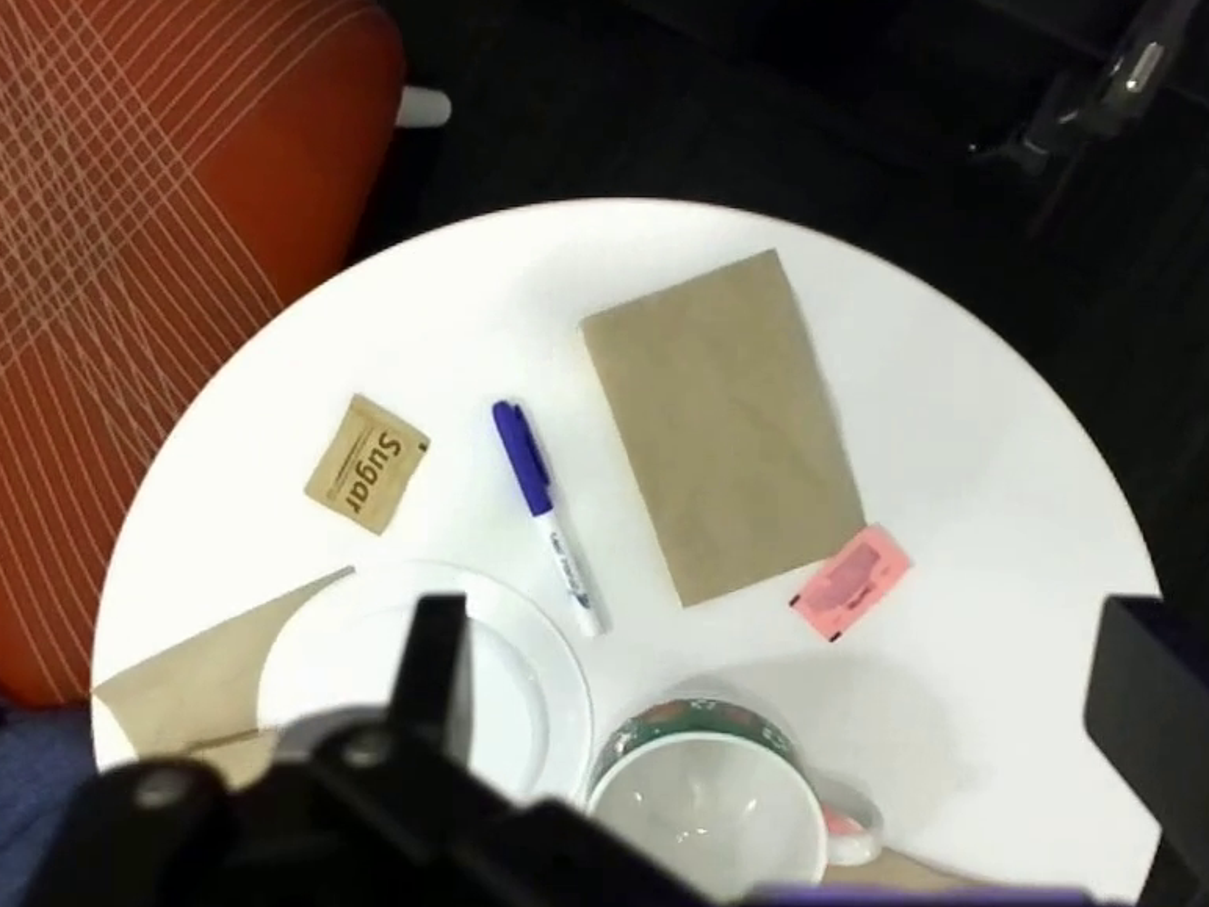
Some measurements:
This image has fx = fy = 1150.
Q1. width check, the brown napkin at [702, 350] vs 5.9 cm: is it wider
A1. Yes.

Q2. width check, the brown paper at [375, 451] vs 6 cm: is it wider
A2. No.

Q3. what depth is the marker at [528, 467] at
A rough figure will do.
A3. Maybe 61 cm.

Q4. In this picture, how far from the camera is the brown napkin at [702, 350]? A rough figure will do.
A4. 59 cm.

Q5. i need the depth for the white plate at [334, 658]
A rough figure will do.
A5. The camera is 64 cm from the white plate at [334, 658].

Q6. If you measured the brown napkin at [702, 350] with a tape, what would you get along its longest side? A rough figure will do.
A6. I'd guess 16 cm.

